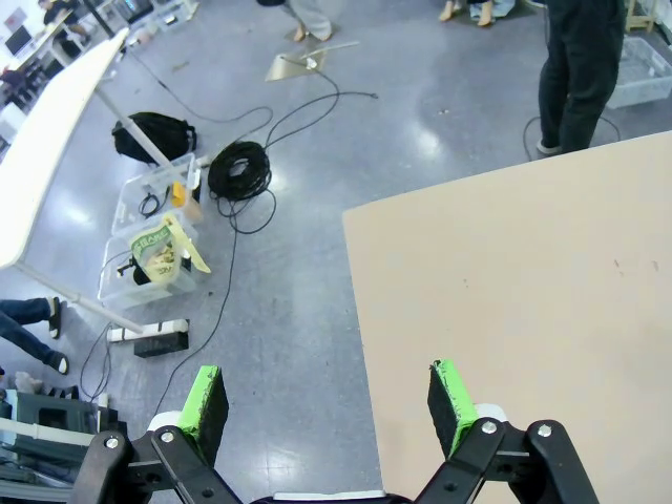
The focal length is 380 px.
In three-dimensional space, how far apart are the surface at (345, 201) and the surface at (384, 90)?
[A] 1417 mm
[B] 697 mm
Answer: [B]
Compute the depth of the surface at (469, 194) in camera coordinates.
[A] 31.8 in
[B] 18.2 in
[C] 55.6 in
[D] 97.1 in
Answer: [B]
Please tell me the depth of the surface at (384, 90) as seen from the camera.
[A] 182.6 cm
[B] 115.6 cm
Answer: [A]
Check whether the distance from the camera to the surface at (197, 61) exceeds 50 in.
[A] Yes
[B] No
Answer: [A]
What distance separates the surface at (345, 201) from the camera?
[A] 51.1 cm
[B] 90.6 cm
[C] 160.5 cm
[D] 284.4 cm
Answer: [C]
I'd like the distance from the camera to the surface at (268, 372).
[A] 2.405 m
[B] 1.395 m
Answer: [B]
